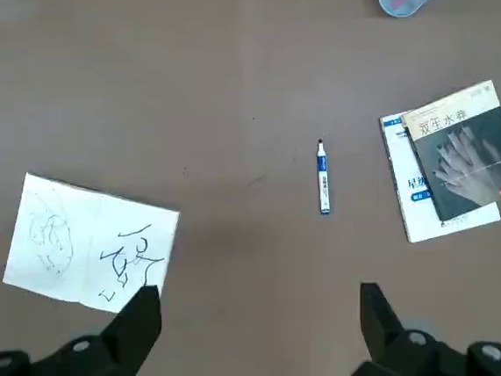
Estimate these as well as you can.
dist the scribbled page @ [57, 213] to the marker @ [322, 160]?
50 centimeters

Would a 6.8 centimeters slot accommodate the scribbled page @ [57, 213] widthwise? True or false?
False

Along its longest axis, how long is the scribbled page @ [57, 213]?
21 centimeters

